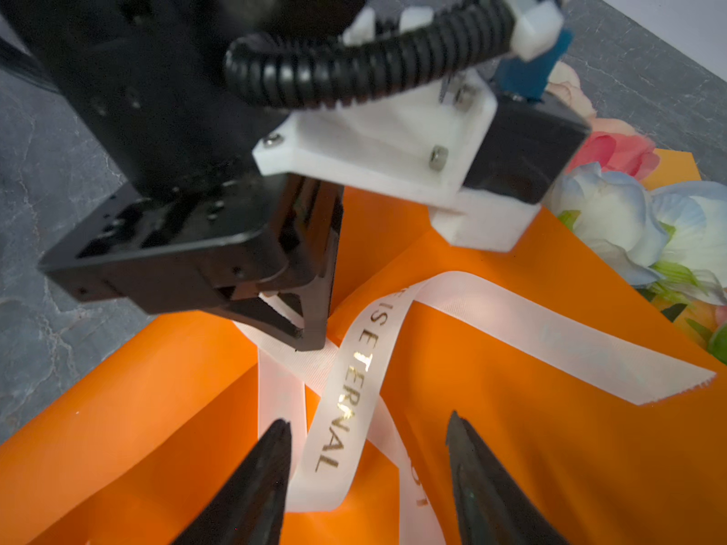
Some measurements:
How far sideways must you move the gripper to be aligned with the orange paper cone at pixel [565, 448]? Right 9 centimetres.
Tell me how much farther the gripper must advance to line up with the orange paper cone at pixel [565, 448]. 3 centimetres.
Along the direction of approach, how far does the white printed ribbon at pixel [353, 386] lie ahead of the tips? 4 centimetres.
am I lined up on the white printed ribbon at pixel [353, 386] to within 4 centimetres Yes.
